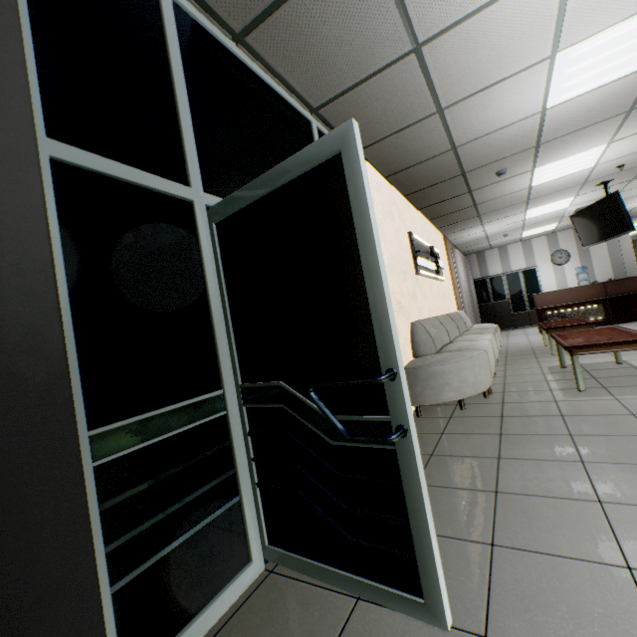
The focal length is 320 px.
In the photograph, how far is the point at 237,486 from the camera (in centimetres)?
165

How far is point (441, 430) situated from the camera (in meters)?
3.18

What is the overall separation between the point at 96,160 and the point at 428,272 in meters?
5.71

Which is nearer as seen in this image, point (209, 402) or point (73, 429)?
point (73, 429)

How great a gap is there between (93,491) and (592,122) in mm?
6318

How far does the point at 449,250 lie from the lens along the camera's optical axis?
31.6 feet

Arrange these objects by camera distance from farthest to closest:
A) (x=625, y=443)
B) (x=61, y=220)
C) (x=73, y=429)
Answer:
(x=625, y=443), (x=61, y=220), (x=73, y=429)

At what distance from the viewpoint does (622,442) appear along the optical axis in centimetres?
232

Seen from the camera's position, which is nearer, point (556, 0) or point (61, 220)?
point (61, 220)

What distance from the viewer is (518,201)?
23.4ft

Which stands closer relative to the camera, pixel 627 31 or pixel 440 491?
pixel 440 491

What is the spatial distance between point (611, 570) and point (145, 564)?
6.13 feet

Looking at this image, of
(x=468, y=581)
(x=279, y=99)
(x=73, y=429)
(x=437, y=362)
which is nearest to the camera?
(x=73, y=429)

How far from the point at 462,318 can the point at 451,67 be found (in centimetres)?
580

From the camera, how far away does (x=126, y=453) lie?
4.07ft

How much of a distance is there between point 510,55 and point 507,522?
3.66 meters

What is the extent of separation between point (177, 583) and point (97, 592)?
37cm

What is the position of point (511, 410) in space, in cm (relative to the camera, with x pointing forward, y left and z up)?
(340, -205, -98)

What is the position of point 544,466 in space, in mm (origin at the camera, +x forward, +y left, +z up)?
(2186, -1554, -1014)

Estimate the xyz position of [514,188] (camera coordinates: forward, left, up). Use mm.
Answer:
(6246, -3835, 2547)

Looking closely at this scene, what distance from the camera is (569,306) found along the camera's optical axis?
29.4ft

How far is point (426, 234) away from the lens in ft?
22.8

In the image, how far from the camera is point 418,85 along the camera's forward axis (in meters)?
2.98
